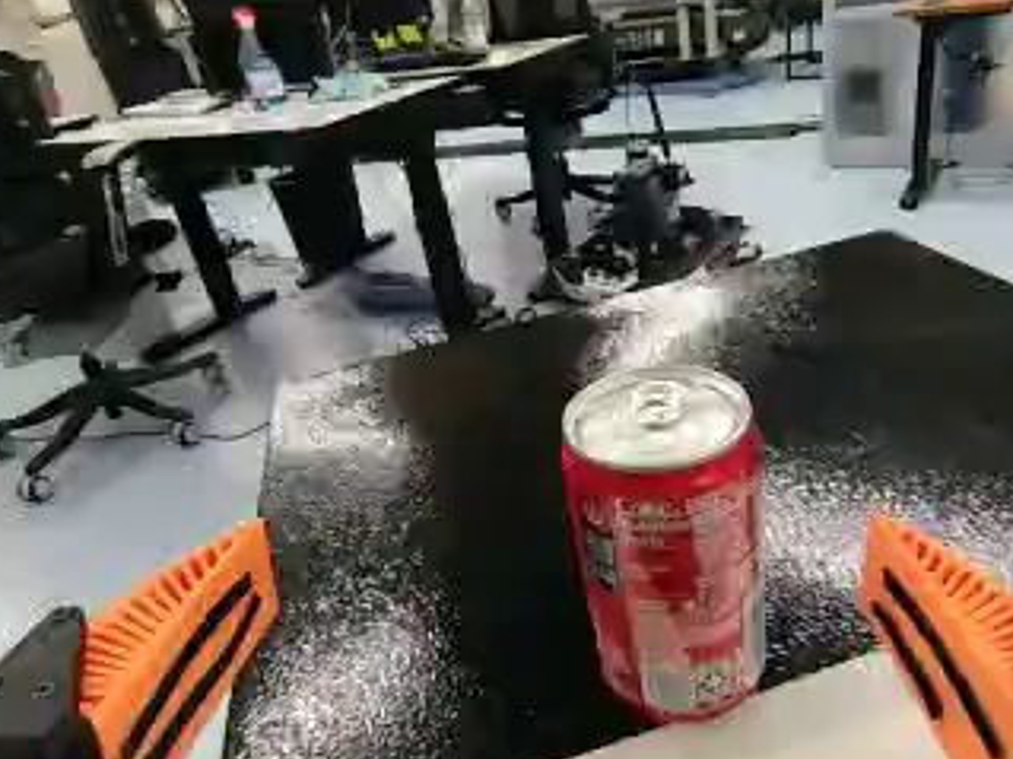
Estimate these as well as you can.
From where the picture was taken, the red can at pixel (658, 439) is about 20.7 centimeters away.
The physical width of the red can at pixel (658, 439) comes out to 5.1 centimeters.
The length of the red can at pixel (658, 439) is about 10.9 centimeters.
